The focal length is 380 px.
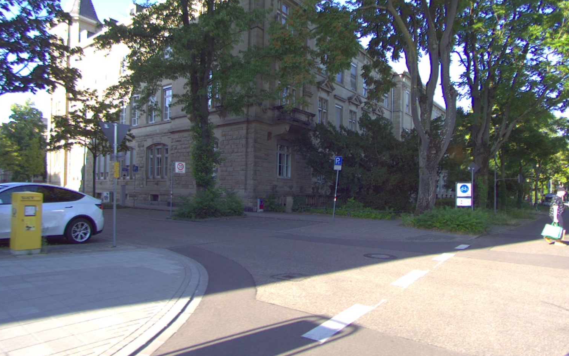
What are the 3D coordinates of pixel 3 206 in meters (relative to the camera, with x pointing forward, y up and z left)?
(8.44, -0.64, 6.73)

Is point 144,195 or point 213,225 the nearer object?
point 213,225

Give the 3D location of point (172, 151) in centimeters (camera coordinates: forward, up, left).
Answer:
(2987, 209, 904)

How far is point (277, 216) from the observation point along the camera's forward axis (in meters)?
20.8

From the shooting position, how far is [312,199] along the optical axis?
27609 millimetres

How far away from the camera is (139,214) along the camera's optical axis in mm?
22249

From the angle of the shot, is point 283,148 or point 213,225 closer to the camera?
point 213,225

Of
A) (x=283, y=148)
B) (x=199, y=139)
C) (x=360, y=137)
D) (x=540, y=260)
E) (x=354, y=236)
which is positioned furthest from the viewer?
(x=283, y=148)

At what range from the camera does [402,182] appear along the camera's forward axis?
85.1 feet

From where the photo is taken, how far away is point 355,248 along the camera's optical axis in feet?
33.1

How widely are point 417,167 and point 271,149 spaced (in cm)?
941

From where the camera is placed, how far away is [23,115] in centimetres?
5689

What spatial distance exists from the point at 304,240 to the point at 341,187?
14.5 metres

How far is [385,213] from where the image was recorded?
2292cm

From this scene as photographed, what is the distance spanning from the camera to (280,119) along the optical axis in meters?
25.8

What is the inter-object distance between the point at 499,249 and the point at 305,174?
1938 cm

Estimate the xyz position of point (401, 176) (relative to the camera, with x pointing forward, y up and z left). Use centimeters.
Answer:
(2318, 6, -694)

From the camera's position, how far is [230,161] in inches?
1020

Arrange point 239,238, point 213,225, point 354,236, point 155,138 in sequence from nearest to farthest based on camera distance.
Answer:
1. point 239,238
2. point 354,236
3. point 213,225
4. point 155,138

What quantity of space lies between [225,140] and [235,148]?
115cm

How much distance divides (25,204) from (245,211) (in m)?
14.6

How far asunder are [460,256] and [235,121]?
1886 centimetres

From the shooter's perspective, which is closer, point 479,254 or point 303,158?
point 479,254
